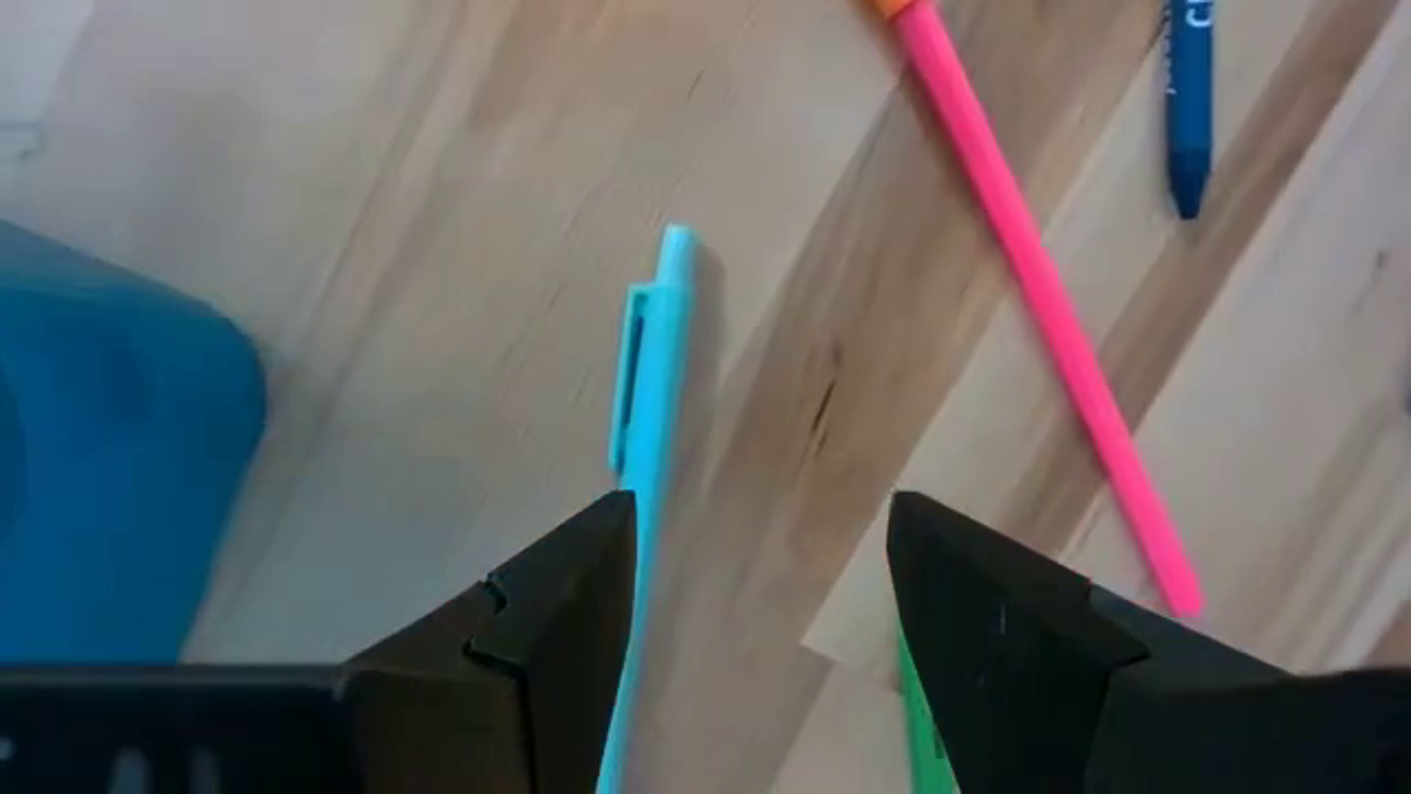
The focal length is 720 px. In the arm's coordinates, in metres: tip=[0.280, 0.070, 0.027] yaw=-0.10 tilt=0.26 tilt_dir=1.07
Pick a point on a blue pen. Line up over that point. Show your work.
Blue pen: pixel (640, 442)
Where the gripper would land: (739, 473)
Error right in the image ≈ -0.021 m
Error up in the image ≈ 0.008 m
Image right, in the arm's axes = (cos(yaw), sin(yaw)) = (cos(-0.10), sin(-0.10)) = (0.995, -0.100)
Image up, in the arm's axes = (-sin(yaw), cos(yaw)) = (0.100, 0.995)
Move = error right × image right + error up × image up = -0.021 × (0.995, -0.100) + 0.008 × (0.100, 0.995) = (-0.020, 0.010) m
New position = tip + move = (0.280, 0.070) + (-0.020, 0.010) = (0.260, 0.080) m
Distance to move = √((-0.020)² + 0.010²) = 0.022 m
Lined up to begin with (within 0.02 m)? 0.022 ≥ 0.02, so no
